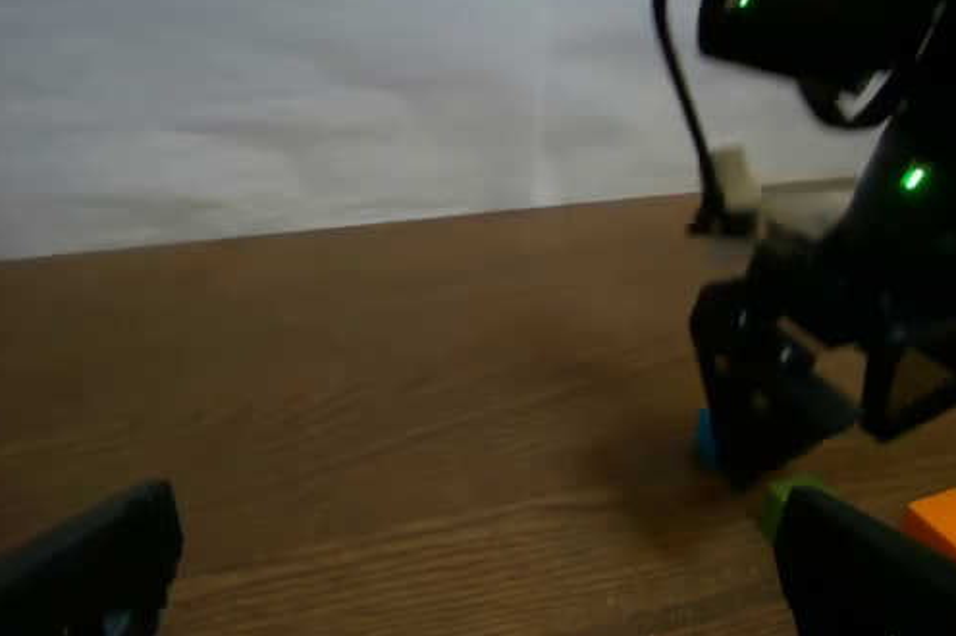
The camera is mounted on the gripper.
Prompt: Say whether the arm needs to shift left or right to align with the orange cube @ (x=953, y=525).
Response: right

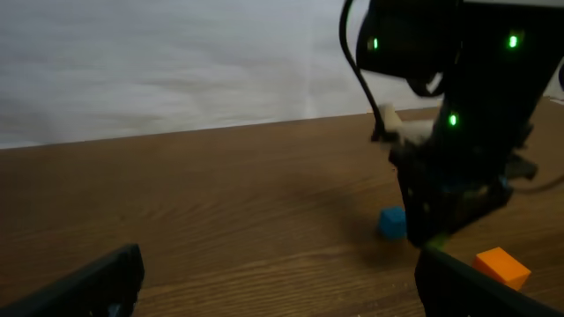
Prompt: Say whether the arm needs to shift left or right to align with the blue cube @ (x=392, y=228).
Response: right

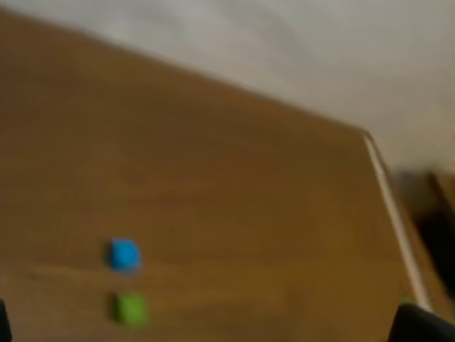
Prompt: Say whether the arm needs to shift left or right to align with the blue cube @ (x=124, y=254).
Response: left

